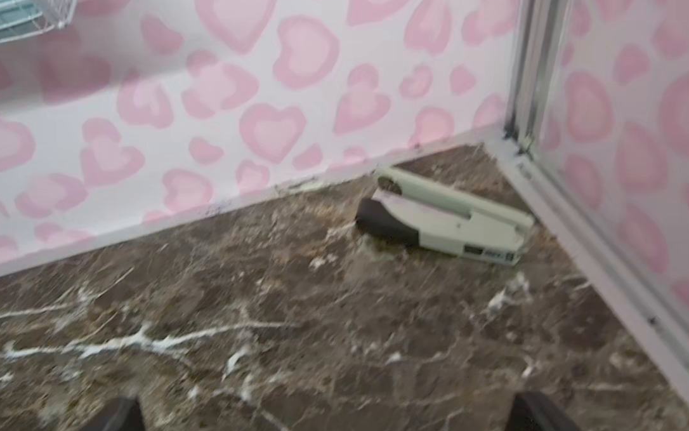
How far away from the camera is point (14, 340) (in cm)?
39.1

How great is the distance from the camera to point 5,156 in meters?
0.41

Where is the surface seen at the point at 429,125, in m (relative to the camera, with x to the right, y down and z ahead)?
(0.101, -0.102, 0.517)

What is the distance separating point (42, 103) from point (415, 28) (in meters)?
0.38

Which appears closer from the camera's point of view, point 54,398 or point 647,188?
point 54,398

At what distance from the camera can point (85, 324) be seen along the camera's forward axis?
1.290ft

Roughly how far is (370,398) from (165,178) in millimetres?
310

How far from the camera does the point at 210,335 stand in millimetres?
372

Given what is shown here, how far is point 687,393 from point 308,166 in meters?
0.37

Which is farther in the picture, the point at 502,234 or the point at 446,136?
the point at 446,136

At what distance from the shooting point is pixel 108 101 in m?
0.40

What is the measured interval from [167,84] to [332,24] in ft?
0.57

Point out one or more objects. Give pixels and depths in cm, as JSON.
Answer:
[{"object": "stapler", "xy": [444, 225], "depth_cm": 38.8}]

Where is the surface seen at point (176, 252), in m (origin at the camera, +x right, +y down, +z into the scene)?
(-0.177, 0.035, 0.439)

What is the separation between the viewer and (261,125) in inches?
18.03

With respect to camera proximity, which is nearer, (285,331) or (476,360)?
(476,360)

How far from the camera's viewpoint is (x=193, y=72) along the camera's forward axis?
0.40 meters

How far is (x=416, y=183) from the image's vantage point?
0.41 meters
